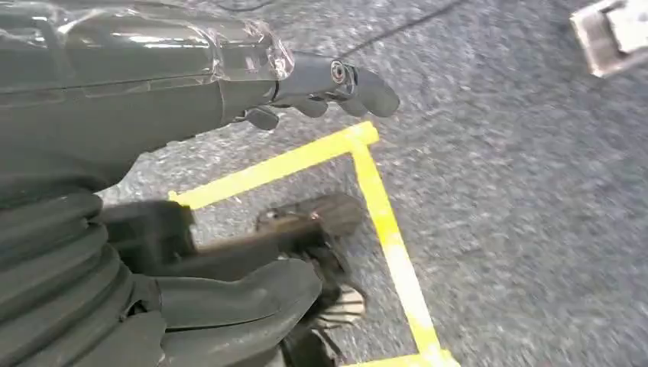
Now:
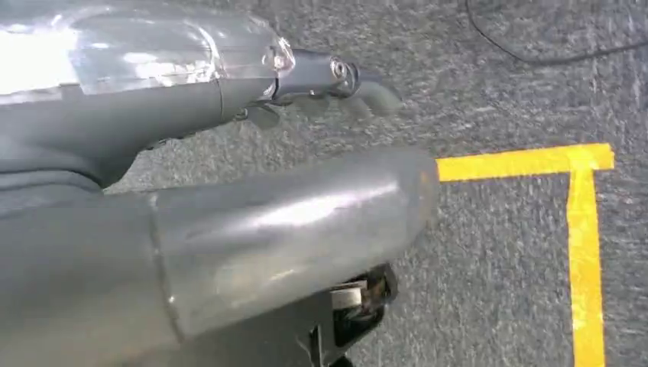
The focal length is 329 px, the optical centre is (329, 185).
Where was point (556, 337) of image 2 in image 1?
[519, 304]
